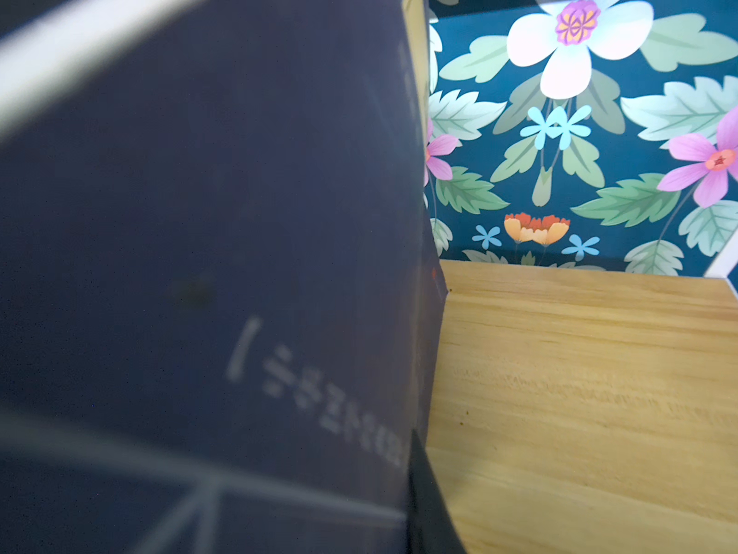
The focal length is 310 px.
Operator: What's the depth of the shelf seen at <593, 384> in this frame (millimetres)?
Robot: 175
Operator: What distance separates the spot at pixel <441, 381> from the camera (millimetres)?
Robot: 195
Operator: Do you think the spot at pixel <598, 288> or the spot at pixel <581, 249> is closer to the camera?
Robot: spot at pixel <598, 288>
